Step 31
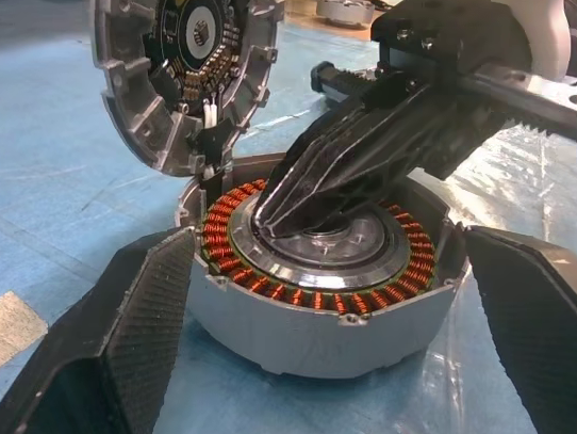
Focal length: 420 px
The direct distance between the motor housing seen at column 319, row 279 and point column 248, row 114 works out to 81 mm.
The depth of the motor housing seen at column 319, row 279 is 116 mm.
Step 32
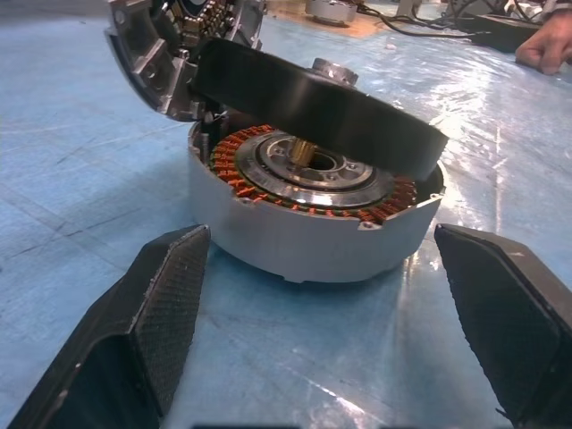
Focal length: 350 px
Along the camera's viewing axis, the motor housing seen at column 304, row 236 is 99 mm out.
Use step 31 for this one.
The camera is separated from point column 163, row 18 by 117 mm.
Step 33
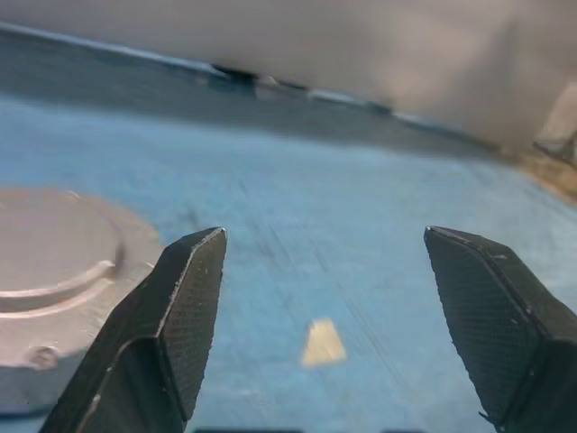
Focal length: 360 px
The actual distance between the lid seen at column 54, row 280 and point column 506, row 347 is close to 121 mm.
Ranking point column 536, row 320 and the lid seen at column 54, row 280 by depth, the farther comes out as the lid seen at column 54, row 280.
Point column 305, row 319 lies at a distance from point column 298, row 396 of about 48 mm.
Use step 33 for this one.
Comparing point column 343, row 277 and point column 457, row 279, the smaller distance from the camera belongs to point column 457, row 279.
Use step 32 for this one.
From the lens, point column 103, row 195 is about 140 mm away.
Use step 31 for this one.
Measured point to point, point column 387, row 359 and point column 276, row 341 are 31 mm apart.
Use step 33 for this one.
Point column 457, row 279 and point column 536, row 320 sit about 25 mm from each other.
